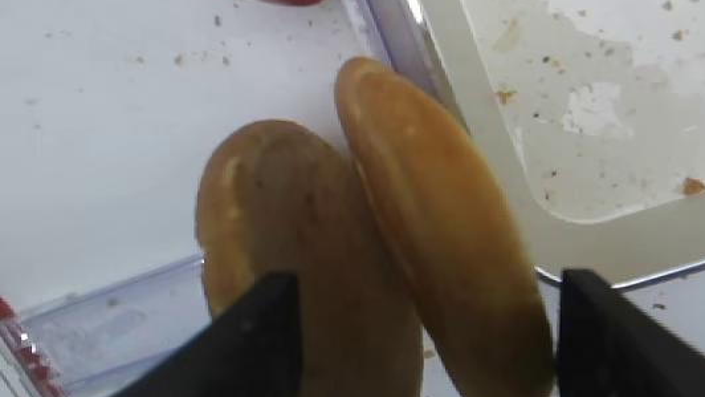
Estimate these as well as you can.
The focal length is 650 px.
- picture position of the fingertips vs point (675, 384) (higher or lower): Higher
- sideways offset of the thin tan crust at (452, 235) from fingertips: Right 0.4 cm
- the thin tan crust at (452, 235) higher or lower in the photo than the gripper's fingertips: Higher
